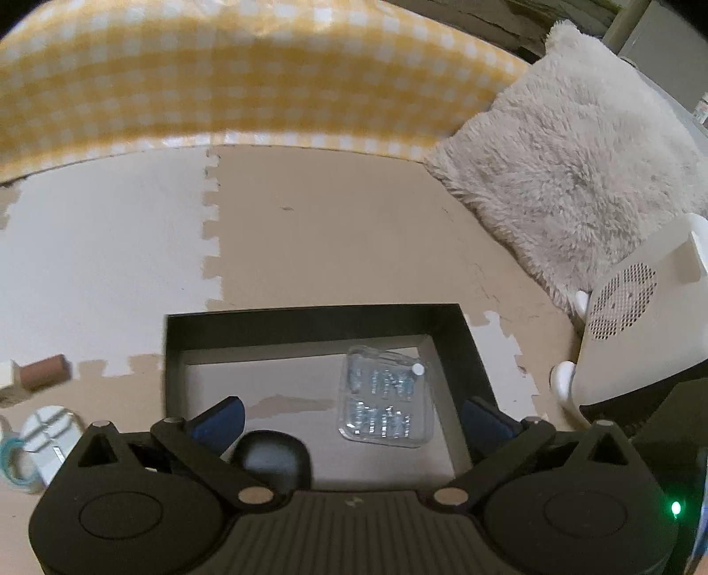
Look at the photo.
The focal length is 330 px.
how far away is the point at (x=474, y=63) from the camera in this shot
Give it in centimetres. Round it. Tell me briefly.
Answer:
Approximately 30 cm.
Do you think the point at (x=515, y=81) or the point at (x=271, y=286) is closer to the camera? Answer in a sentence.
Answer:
That would be the point at (x=271, y=286).
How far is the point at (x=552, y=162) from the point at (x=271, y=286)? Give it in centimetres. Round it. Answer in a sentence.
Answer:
They're about 36 cm apart.
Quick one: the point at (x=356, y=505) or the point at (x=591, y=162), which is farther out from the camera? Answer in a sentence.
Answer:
It would be the point at (x=591, y=162).
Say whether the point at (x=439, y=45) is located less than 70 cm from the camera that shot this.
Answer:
yes
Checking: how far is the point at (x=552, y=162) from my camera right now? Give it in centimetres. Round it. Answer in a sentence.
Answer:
The depth is 32 cm.
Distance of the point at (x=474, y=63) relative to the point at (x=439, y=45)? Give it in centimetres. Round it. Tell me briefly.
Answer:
6 cm or so.
